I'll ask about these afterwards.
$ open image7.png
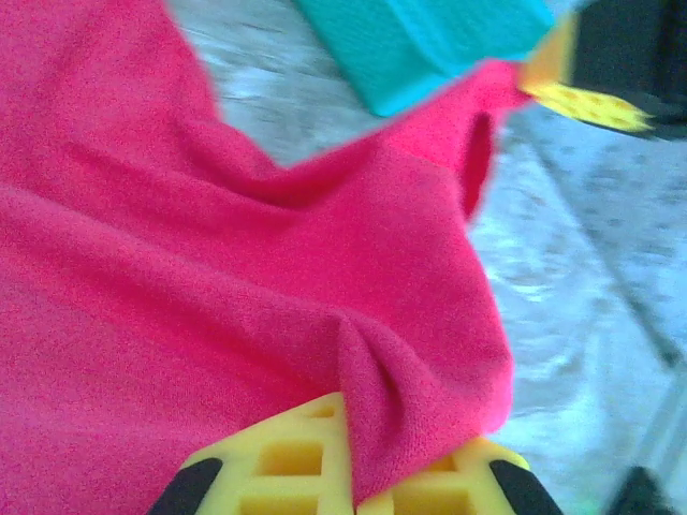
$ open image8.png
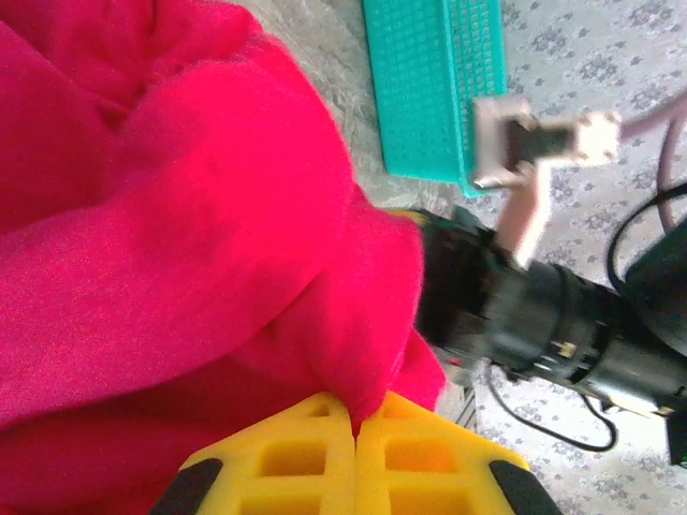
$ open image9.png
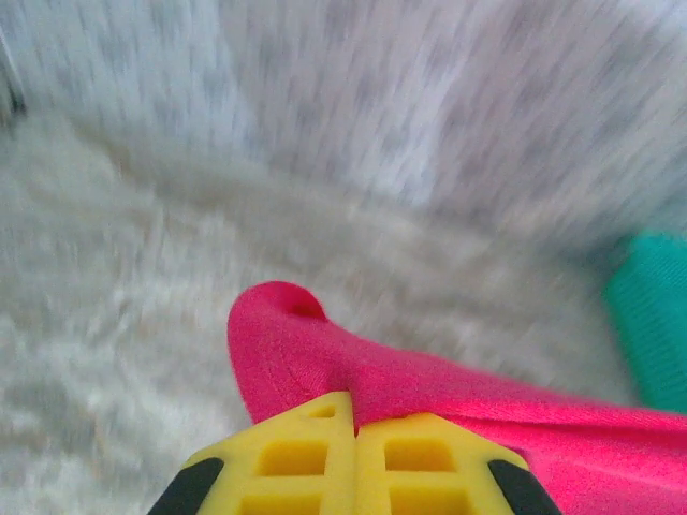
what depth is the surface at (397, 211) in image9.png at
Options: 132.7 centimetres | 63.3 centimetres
63.3 centimetres
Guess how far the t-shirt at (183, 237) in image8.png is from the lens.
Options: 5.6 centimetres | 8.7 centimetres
8.7 centimetres
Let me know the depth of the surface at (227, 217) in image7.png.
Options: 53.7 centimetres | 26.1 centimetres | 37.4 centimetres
26.1 centimetres
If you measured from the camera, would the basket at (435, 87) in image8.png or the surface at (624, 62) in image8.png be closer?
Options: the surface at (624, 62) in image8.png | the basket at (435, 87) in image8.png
the basket at (435, 87) in image8.png
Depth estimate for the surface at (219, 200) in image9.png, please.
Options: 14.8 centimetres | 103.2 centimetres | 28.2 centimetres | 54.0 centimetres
54.0 centimetres
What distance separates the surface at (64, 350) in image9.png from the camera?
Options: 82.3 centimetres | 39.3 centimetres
39.3 centimetres
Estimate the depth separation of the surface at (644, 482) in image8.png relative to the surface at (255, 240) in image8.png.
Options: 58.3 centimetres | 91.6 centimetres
58.3 centimetres
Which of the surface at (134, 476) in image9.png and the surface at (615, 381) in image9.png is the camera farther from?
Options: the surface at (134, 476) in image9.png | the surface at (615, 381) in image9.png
the surface at (615, 381) in image9.png
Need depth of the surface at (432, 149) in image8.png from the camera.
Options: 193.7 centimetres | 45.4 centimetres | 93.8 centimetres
45.4 centimetres
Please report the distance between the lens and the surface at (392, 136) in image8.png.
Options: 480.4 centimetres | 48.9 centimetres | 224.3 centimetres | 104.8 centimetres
48.9 centimetres
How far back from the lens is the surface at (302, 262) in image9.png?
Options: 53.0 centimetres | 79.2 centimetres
53.0 centimetres
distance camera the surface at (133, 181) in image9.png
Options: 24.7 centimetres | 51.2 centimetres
51.2 centimetres
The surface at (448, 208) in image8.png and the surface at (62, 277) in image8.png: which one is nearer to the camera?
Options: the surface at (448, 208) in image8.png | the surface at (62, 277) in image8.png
the surface at (62, 277) in image8.png
